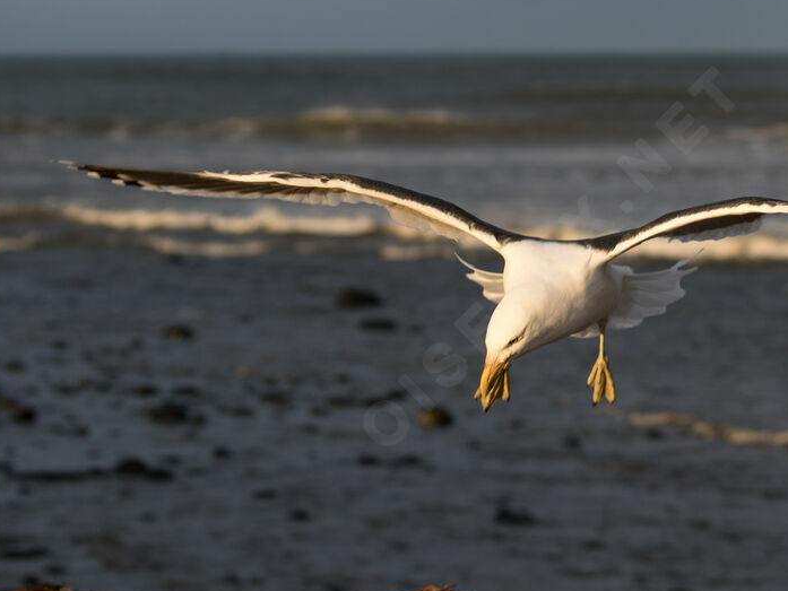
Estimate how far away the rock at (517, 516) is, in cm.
650.0
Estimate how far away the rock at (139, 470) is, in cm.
708.6
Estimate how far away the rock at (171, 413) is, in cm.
816.4
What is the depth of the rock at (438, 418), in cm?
822.7
